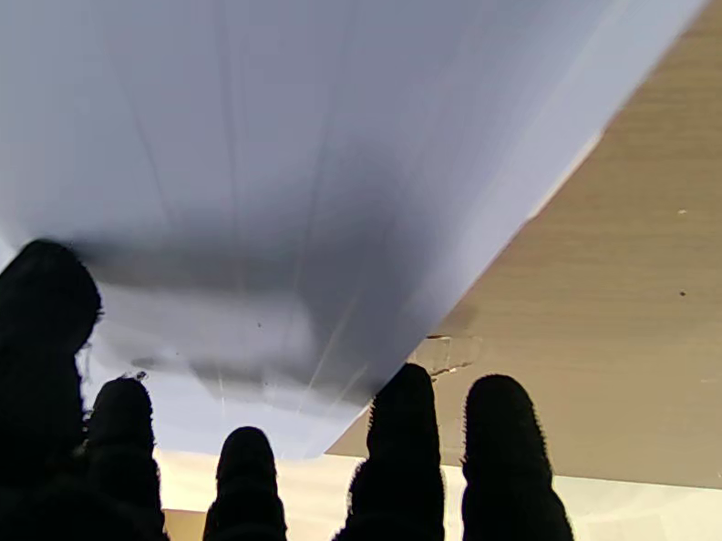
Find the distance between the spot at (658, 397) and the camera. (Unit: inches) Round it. 9 inches
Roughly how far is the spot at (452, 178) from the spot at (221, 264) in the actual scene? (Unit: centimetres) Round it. 5 centimetres
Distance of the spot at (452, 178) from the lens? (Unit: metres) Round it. 0.08 metres
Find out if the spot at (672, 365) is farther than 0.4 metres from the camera nope
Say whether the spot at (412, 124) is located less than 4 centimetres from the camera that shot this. nope
